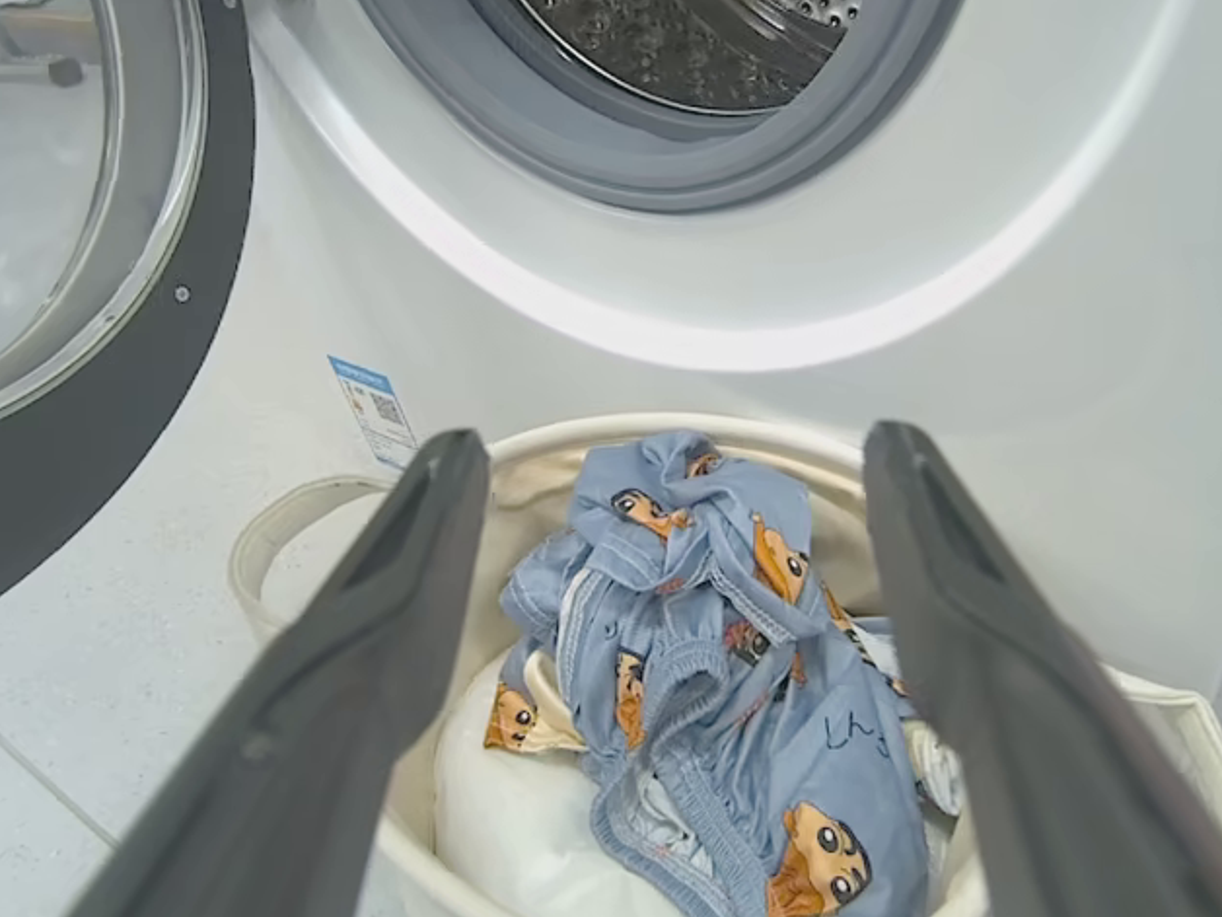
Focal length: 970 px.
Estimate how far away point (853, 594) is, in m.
0.499
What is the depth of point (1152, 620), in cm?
42.0
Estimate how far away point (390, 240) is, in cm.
58.1
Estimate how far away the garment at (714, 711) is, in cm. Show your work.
Actual span ~ 13.0 cm
Edges: (585, 771), (861, 644)
Span in the image = sqrt((861 - 585)**2 + (771 - 644)**2) = 304 px
Distance = focal length * actual span / span in the image = 970 * 13.0 / 304 = 41.5 cm
